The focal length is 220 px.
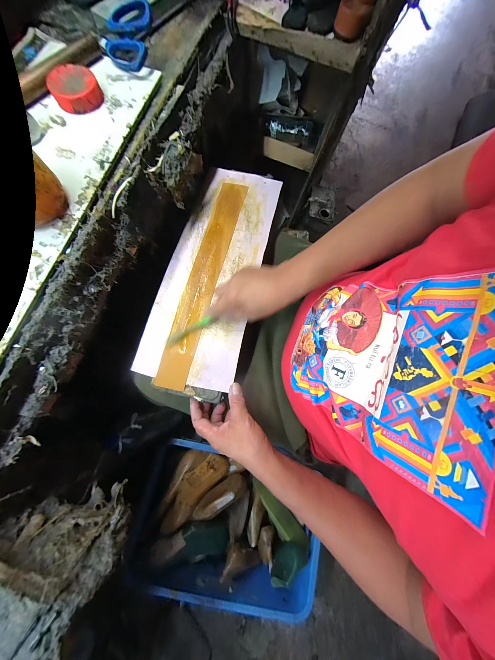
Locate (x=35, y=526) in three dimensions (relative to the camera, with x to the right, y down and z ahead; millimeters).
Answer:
(-271, 252, 287)

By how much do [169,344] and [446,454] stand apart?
0.366 metres

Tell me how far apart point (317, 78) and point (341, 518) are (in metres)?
0.943

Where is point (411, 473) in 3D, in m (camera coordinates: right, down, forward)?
(0.127, 0.111, 0.173)

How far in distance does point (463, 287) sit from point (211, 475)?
2.326ft

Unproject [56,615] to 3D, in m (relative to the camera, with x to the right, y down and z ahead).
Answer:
(-0.175, 0.262, 0.206)

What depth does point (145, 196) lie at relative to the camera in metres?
0.343

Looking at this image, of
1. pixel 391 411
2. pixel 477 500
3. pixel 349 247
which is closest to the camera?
pixel 477 500

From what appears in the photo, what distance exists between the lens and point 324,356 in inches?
10.45

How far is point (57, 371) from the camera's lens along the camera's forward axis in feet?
0.950

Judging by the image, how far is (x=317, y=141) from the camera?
0.684 meters

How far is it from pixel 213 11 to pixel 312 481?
824mm

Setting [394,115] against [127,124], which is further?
[394,115]

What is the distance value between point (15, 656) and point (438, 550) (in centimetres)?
36.6

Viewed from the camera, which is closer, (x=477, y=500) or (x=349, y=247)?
(x=477, y=500)

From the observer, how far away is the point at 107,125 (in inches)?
12.98

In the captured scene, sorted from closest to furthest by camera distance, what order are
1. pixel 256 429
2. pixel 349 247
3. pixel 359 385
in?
pixel 359 385 < pixel 349 247 < pixel 256 429

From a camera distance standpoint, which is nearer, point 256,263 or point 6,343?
point 6,343

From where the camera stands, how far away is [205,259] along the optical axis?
1.430ft

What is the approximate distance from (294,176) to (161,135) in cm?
86.7

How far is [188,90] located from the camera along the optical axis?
39.3 centimetres

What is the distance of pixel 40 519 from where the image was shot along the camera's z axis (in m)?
0.297

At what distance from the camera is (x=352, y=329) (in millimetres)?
257
